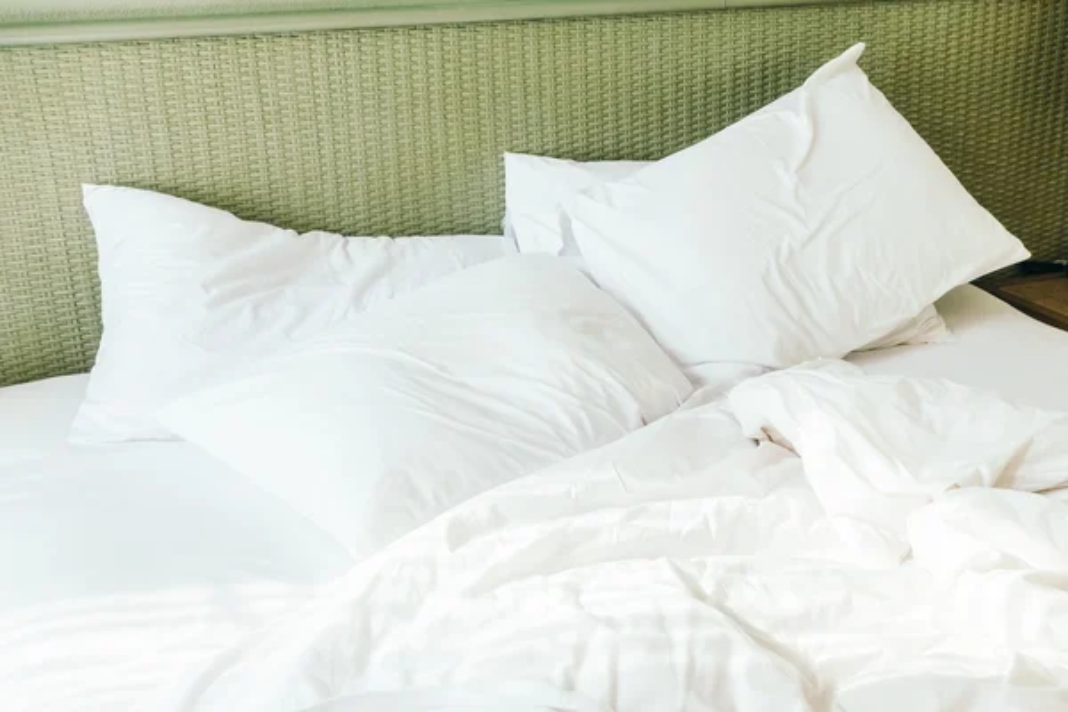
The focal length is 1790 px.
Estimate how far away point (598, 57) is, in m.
3.00
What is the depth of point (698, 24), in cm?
305.0
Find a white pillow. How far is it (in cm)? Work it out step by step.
Location: (436, 399)
Edges: (180, 435), (654, 342)
Apparent size = √((654 - 180)² + (435 - 342)²) = 483 px
True size ≈ 65.0 cm
Depth = focal length · true size / apparent size = 1790 · 65.0 / 483 = 240.9 cm
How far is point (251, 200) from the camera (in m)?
2.85
